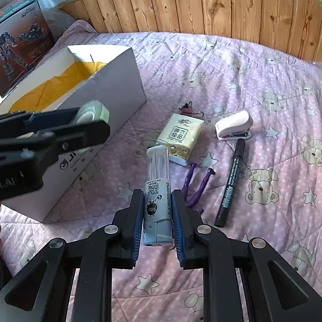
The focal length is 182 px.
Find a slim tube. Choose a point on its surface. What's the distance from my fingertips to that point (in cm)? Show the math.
Where the fingertips would meet: at (158, 197), depth ≈ 12.9 cm
Slim tube: at (157, 184), depth ≈ 12.2 cm
Ahead = object depth − fingertip depth = 12.2 − 12.9 = -0.7 cm
Right of the fingertips ≈ -0.1 cm
Down from the fingertips ≈ -1.2 cm
Distance = √(ahead² + right² + down²) = √((-0.7)² + (-0.1)² + (-1.2)²) = 1.4 cm
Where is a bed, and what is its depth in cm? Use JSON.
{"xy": [289, 213], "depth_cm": 18.3}
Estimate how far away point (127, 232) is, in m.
0.075
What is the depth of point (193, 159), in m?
0.261
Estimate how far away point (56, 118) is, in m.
0.148
